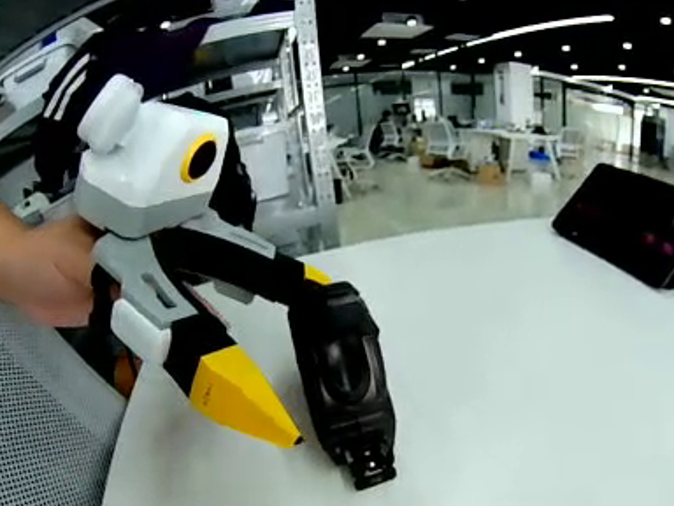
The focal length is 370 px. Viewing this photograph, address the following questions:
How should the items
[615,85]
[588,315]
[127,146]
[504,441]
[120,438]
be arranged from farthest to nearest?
1. [615,85]
2. [588,315]
3. [120,438]
4. [504,441]
5. [127,146]

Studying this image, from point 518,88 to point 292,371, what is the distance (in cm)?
553.0

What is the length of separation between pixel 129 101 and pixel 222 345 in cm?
12.6

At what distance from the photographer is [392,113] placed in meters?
5.210

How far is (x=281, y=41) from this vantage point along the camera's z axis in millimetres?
998

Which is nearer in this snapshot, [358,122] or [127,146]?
[127,146]

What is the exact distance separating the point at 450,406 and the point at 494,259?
263 mm

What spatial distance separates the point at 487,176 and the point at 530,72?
2.076m

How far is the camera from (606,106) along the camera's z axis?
4.127 metres

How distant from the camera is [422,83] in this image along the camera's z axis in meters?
5.185

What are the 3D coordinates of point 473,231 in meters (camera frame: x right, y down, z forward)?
(0.203, -0.039, 0.540)

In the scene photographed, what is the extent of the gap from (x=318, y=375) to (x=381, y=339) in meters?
0.132

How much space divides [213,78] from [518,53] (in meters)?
5.080

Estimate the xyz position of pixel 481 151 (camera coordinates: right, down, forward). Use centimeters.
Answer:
(170.9, -131.8, 424.9)

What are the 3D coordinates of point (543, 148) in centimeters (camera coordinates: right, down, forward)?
(251.1, -147.0, 410.6)

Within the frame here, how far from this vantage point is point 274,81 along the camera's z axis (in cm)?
181.3

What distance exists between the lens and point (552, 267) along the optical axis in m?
0.394

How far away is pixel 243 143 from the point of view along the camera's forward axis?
1.080 metres

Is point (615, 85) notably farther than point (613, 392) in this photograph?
Yes

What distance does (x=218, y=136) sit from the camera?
181 millimetres

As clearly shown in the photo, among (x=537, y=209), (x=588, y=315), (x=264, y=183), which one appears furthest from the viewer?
(x=537, y=209)

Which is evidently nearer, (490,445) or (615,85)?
(490,445)

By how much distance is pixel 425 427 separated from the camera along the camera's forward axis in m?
0.208
